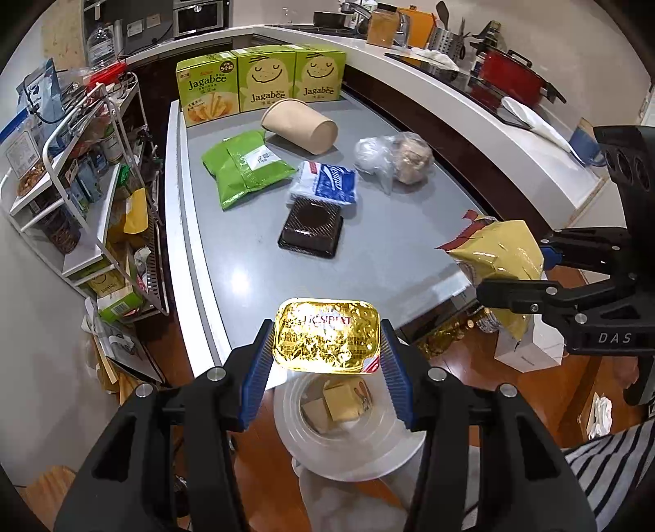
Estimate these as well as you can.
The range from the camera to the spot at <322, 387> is 21.8 in.
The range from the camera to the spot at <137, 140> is 31.9 in.
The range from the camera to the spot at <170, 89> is 35.9 in.
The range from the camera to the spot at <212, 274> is 8.3 in.
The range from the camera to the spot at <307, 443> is 15.2 in.
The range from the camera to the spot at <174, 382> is 28.9 in.
